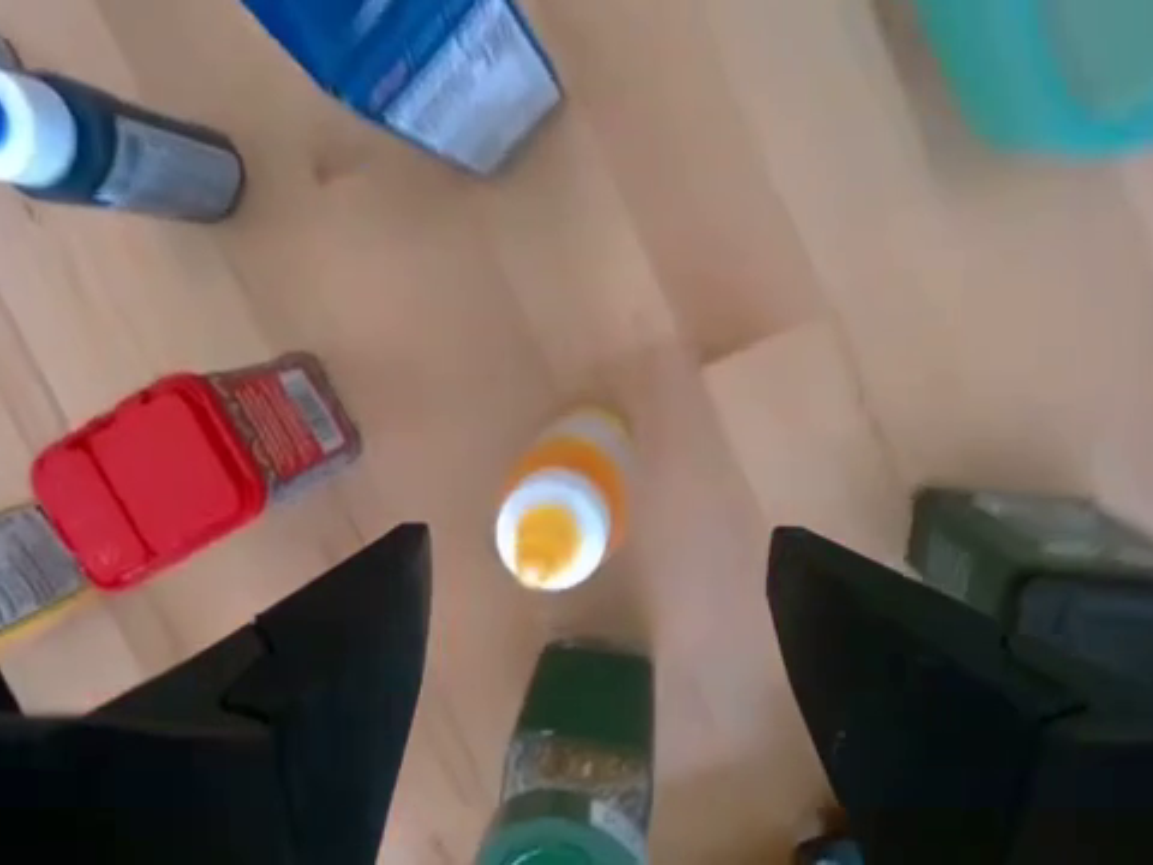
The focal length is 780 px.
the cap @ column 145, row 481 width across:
44 mm
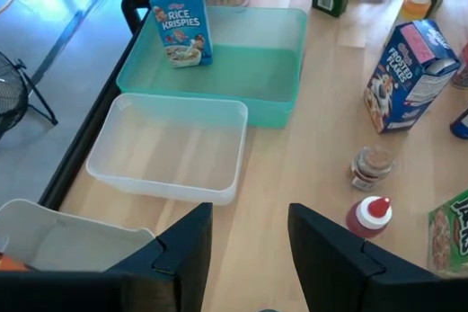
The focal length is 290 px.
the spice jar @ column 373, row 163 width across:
38 mm
